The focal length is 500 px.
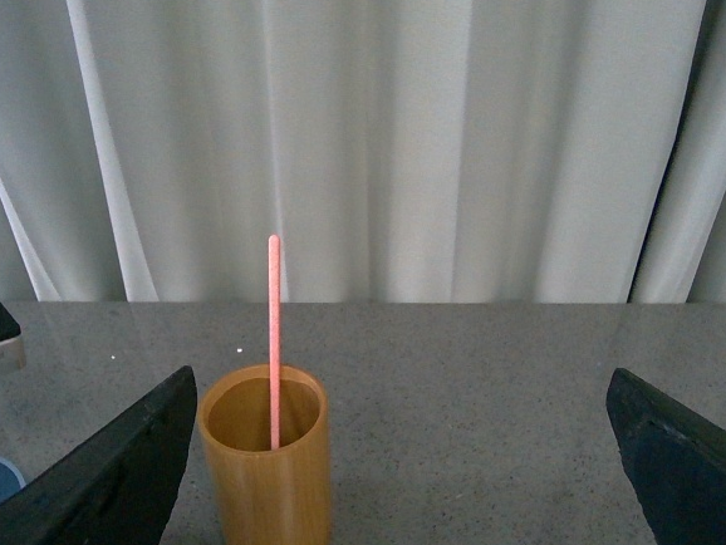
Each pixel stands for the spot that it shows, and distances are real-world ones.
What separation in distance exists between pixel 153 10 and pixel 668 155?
1.871ft

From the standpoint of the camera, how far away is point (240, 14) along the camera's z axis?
0.499 meters

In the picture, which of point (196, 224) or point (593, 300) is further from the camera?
point (593, 300)

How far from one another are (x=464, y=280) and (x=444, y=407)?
195 mm

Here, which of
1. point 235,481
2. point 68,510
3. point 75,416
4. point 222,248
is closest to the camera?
point 68,510

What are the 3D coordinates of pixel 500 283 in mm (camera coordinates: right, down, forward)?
(177, 14, 650)

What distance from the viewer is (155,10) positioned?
48.0 cm

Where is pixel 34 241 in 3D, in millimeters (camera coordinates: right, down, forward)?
(-400, -37, 595)

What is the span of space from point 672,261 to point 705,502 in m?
0.632

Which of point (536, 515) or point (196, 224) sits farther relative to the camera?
point (196, 224)

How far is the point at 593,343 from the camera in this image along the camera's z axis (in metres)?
0.575

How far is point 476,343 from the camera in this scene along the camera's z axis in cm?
57.3

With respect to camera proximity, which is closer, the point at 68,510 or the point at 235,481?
the point at 68,510

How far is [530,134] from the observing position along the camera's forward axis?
21.94 inches

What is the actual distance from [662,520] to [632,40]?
53.7 cm

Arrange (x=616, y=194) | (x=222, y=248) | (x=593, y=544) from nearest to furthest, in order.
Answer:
1. (x=593, y=544)
2. (x=616, y=194)
3. (x=222, y=248)

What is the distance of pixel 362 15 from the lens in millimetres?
495

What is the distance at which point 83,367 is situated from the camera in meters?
0.537

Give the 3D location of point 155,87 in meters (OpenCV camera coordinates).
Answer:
(-0.216, -0.193, 0.510)

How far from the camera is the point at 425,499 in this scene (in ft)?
1.314

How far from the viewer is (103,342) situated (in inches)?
22.65

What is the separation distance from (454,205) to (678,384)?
298mm

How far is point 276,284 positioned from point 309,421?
0.098 m
